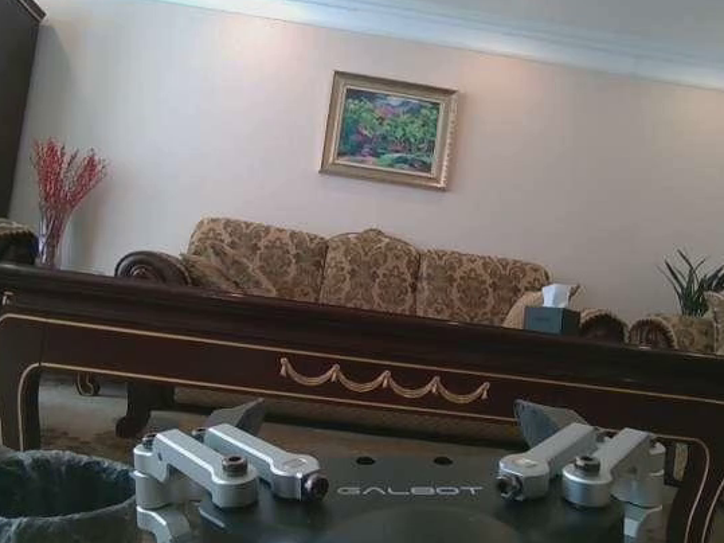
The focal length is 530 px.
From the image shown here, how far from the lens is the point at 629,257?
3.369 metres

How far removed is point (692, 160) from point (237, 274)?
119.78 inches

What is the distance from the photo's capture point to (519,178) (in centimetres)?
337.8

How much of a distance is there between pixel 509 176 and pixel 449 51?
2.942ft

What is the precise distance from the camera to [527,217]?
3358 millimetres

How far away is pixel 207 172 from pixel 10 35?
1274 mm

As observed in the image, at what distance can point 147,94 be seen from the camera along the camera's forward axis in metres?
3.271

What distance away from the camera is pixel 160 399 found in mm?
2186

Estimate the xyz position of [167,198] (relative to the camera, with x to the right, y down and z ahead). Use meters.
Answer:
(-1.185, -0.445, 3.227)

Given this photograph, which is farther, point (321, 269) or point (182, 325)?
point (321, 269)

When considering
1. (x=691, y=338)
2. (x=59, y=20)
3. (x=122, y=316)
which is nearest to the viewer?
(x=122, y=316)

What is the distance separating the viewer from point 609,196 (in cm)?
340.2

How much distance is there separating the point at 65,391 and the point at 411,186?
7.220 feet

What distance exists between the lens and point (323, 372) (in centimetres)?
112.5

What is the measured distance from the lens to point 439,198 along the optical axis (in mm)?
3338

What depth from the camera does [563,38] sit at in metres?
3.480

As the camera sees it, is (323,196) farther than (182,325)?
Yes

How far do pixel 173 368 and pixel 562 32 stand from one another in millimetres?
3394

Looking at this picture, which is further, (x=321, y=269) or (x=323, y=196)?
(x=323, y=196)

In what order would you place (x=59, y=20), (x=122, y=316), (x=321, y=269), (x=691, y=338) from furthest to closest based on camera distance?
(x=59, y=20), (x=321, y=269), (x=691, y=338), (x=122, y=316)

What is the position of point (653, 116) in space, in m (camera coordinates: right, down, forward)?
(1.928, -1.027, 3.480)

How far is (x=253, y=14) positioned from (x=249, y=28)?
0.101 m

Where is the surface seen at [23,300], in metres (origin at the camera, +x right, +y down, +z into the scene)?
(-0.704, 0.060, 1.091)
